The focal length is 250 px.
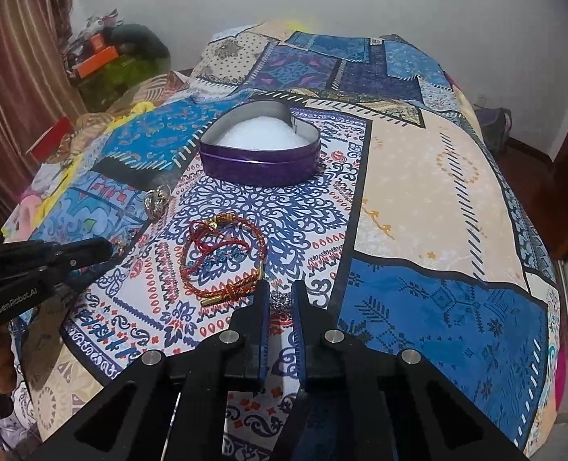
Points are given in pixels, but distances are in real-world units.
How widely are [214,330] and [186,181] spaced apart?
156mm

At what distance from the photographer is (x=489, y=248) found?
0.15 metres

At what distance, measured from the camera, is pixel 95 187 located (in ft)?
0.67

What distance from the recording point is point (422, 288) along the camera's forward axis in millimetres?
130

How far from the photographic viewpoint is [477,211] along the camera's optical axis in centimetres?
17.5

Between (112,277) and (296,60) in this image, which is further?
(296,60)

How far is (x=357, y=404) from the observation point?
4.9cm

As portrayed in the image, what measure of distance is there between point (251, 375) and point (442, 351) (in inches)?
3.85

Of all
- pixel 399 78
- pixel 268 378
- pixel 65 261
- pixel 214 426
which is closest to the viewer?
pixel 214 426

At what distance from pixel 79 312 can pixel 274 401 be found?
0.15 metres

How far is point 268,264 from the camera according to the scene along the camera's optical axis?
0.15 m

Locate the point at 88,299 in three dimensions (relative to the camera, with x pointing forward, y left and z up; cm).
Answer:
(13.5, 14.2, -5.1)

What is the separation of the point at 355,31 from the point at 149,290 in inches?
59.86

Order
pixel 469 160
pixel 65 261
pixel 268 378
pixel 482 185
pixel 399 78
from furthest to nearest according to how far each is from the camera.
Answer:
1. pixel 399 78
2. pixel 469 160
3. pixel 482 185
4. pixel 65 261
5. pixel 268 378

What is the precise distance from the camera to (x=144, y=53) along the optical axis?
1187 mm

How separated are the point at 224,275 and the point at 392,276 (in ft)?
0.33

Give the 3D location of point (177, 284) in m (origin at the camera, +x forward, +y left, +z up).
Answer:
(0.141, 0.065, -0.033)

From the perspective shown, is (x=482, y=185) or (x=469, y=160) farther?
(x=469, y=160)

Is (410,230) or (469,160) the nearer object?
(410,230)

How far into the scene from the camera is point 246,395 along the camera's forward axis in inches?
3.53

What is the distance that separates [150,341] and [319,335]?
97 mm

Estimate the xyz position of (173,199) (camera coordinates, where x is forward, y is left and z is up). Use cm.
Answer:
(21.3, 10.2, 2.9)

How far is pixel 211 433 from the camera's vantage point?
0.04 meters
